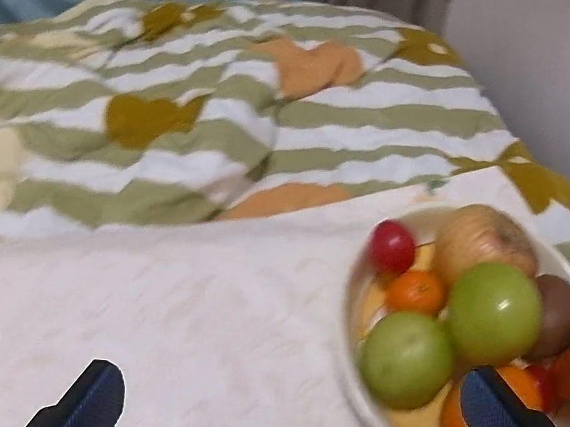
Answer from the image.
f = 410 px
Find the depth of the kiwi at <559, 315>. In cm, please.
21.9 centimetres
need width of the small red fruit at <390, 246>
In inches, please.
1.1 inches
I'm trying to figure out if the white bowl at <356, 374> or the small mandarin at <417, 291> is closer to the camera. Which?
the white bowl
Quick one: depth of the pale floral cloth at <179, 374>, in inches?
8.8 inches
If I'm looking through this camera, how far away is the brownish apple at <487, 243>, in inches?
8.5 inches
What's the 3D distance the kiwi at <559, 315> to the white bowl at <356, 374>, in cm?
14.3 centimetres
